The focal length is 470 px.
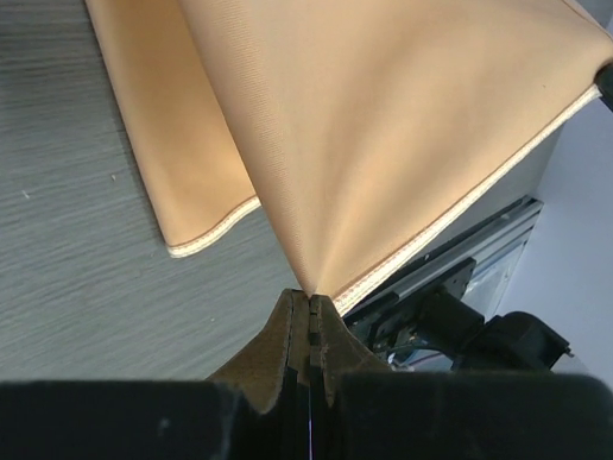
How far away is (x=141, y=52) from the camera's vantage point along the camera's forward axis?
0.185m

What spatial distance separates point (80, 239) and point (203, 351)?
130 millimetres

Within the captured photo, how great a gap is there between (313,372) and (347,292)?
0.078 metres

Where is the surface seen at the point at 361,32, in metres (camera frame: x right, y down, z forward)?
(0.021, -0.075, 0.179)

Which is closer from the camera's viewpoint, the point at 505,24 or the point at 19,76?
the point at 19,76

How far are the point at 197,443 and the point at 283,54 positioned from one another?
0.452 ft

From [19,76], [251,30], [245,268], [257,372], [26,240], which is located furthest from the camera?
[245,268]

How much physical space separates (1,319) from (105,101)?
0.104 m

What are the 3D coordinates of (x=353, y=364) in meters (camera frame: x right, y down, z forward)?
(0.009, 0.024, 0.084)

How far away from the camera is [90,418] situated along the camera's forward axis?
0.032 metres

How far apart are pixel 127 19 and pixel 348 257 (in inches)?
4.76

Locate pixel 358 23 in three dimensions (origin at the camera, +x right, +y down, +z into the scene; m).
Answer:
(0.020, -0.079, 0.178)

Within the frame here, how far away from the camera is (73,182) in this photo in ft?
0.635

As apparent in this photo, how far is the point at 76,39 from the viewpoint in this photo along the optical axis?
0.169 m

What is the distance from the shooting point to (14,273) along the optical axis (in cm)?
19.5

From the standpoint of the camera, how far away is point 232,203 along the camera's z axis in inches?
9.95

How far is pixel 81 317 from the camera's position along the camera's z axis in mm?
228

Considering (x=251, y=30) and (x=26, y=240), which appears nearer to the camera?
(x=251, y=30)

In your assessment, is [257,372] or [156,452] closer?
[156,452]

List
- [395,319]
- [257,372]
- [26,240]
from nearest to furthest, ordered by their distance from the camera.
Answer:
[257,372] → [26,240] → [395,319]

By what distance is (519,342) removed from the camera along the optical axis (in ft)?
1.488

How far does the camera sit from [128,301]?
0.244 metres

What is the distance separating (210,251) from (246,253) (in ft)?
0.094
